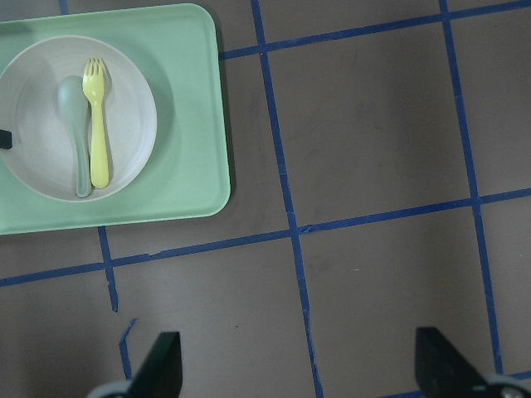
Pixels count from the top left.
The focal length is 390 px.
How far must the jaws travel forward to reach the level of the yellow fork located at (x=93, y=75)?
335 mm forward.

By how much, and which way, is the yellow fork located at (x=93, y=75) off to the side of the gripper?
My estimate is 231 mm left.

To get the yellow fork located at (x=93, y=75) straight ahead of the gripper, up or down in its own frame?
You'd move up.

